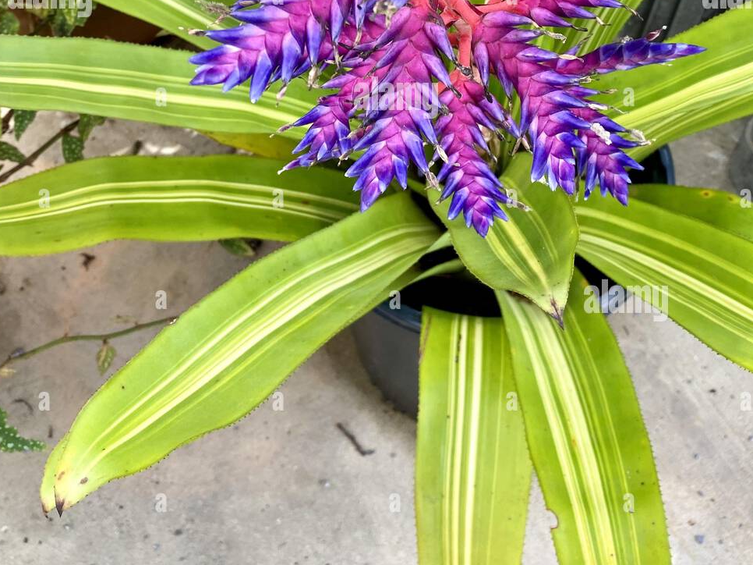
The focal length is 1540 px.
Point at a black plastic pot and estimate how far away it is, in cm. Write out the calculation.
Pixel: (450, 295)
Edges: (364, 367), (672, 165)
Size in the image = √((672 − 364)² + (367 − 165)²) = 368 px
Physical size ≈ 20.4 cm
Depth = focal length × physical size / size in the image = 1540 × 20.4 / 368 = 85.4 cm
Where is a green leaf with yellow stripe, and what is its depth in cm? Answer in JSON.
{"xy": [150, 203], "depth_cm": 72.2}
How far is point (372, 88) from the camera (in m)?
0.567
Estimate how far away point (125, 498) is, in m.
0.929
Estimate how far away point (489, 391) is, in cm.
71.2
